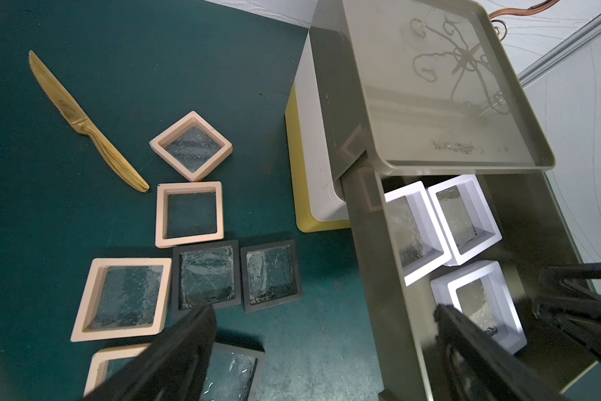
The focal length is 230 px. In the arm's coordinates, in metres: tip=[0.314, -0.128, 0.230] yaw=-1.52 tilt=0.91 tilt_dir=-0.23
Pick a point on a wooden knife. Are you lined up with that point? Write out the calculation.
Wooden knife: pixel (85, 121)
Where the gripper would land if it went straight down: (268, 302)
Error right in the image ≈ -0.234 m
Error up in the image ≈ 0.188 m
Image right, in the arm's axes = (cos(yaw), sin(yaw)) = (cos(-1.52), sin(-1.52)) = (0.051, -0.999)
Image up, in the arm's axes = (-sin(yaw), cos(yaw)) = (0.999, 0.051)
Move = error right × image right + error up × image up = -0.234 × (0.051, -0.999) + 0.188 × (0.999, 0.051) = (0.176, 0.243) m
Target = tip + move = (0.314, -0.128) + (0.176, 0.243) = (0.490, 0.115) m
Distance to move = √(0.176² + 0.243²) = 0.300 m
Lined up (within 0.02 m)? 0.300 ≥ 0.02, so no
